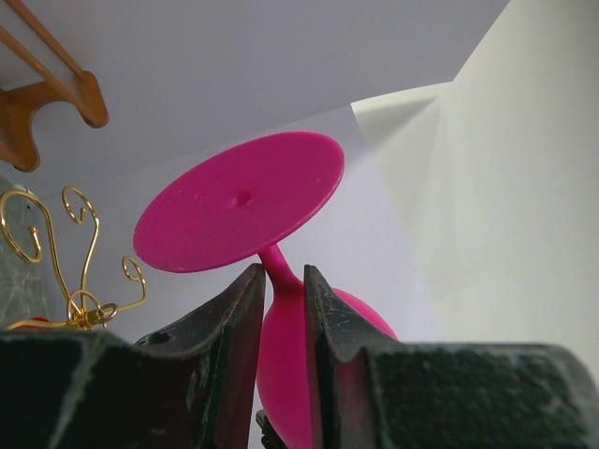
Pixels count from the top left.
| point (430, 329) depth from viewpoint | 0.912 m |
| point (510, 152)–point (496, 108) distance | 0.153 m |
| depth of point (429, 155) | 1.078 m |
| point (510, 152) z-depth | 1.097 m |
| farther from viewpoint point (355, 140) vs point (405, 383) | point (355, 140) |
| depth at point (496, 108) | 1.130 m |
| point (482, 76) depth value | 1.155 m |
